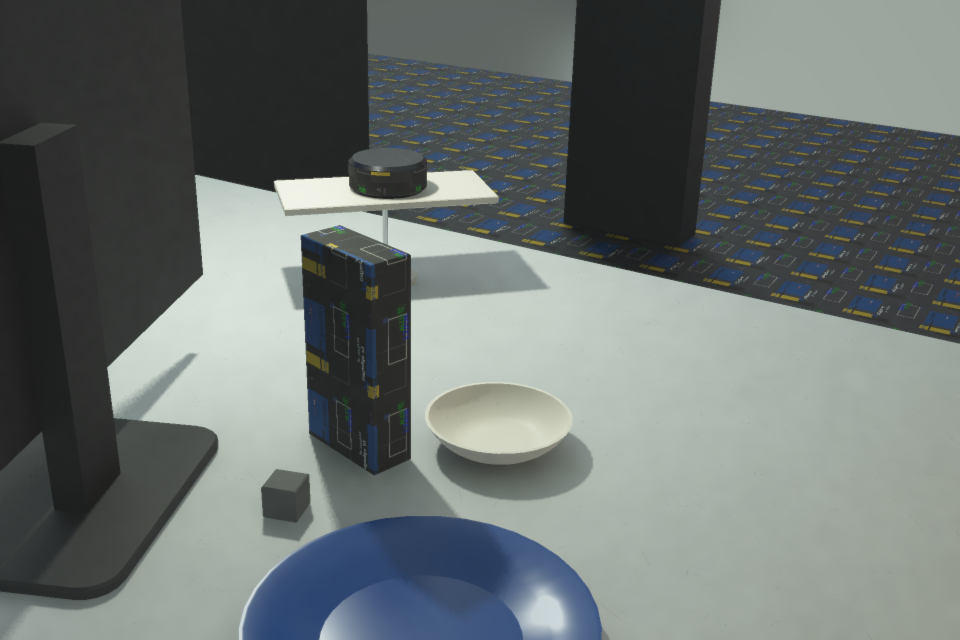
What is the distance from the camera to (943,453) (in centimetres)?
90.8

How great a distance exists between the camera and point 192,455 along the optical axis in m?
0.85

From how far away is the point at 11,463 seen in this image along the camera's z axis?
0.84 meters

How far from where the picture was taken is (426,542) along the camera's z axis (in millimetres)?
752

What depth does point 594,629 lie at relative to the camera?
663mm

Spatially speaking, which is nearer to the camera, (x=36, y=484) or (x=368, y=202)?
(x=36, y=484)

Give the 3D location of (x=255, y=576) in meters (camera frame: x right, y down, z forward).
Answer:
(-0.152, 0.174, 0.733)

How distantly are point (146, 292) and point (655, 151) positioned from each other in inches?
93.34

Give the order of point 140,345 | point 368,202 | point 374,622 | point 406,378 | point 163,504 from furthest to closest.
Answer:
point 368,202, point 140,345, point 406,378, point 163,504, point 374,622

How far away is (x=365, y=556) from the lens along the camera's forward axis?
0.74m

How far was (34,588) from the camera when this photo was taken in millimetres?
704

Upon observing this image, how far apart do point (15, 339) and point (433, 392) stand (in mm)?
381

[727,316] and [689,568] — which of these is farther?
[727,316]

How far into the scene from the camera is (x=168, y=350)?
105.0 cm

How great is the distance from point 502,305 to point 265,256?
310 mm

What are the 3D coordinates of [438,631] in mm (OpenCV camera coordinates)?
(-26, 196, 681)

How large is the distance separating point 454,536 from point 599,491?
0.14 m
